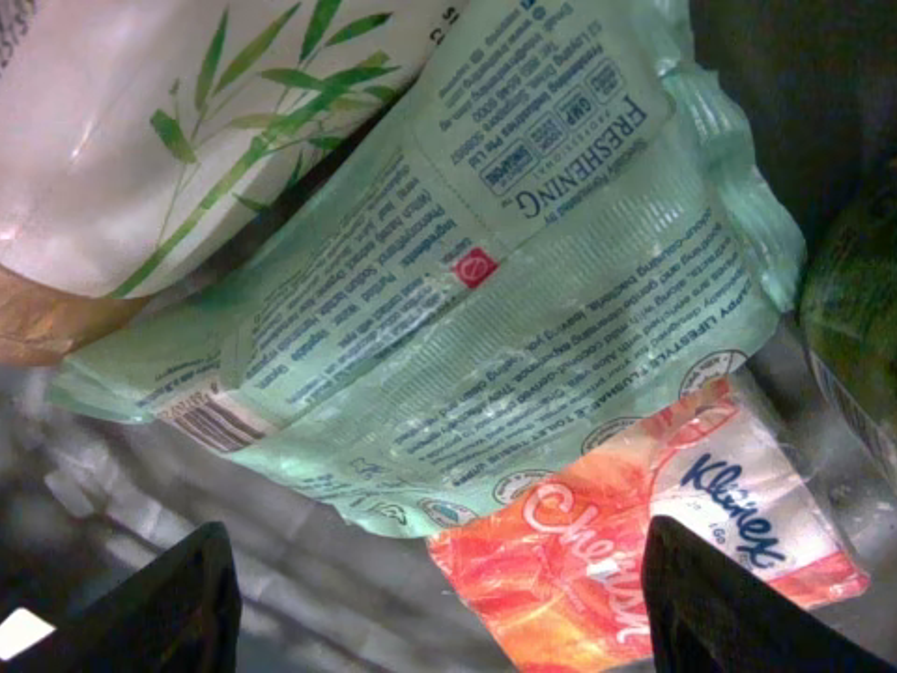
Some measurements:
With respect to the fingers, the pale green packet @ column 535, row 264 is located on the right.
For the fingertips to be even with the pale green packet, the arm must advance 1.2 centimetres.
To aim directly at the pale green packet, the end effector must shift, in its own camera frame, up.
